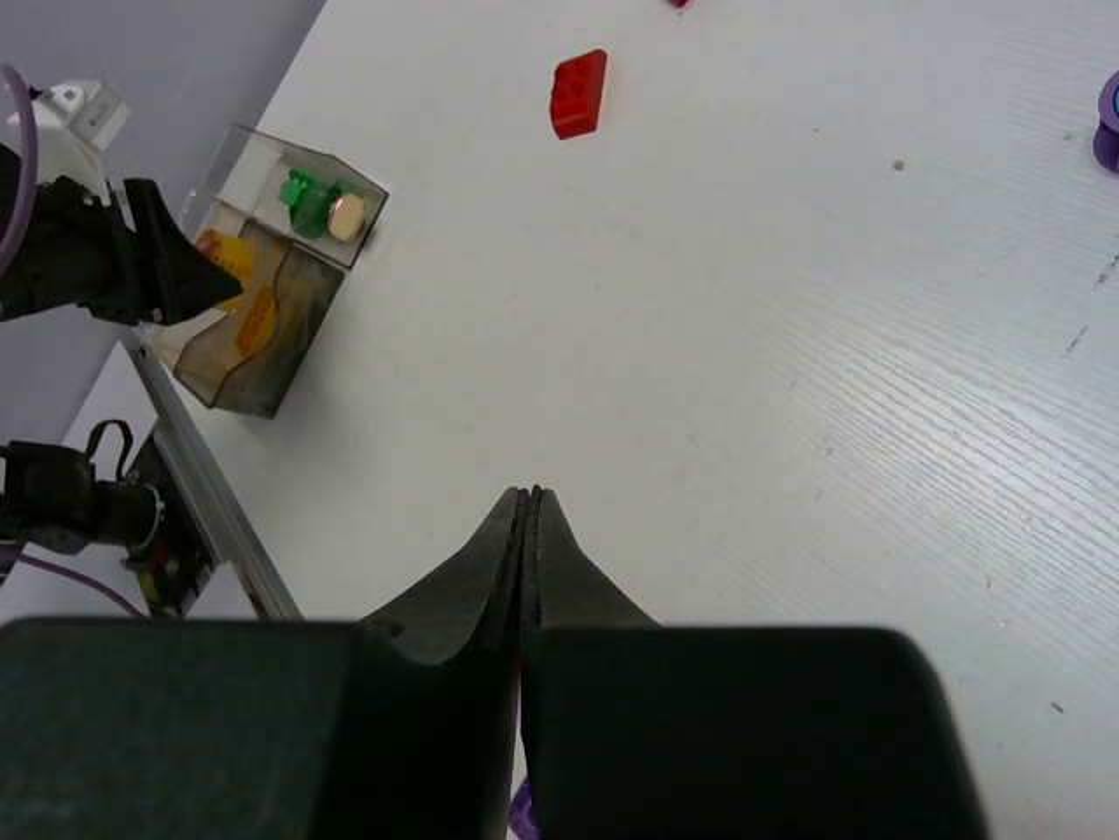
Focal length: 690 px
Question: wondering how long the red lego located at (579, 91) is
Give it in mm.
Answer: around 57 mm

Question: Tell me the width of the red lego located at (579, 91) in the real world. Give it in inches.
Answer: around 1.5 in

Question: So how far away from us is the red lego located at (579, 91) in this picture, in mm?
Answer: around 485 mm

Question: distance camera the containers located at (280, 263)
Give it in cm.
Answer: around 59.2 cm

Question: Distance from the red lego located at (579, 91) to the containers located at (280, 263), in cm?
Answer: around 29.4 cm

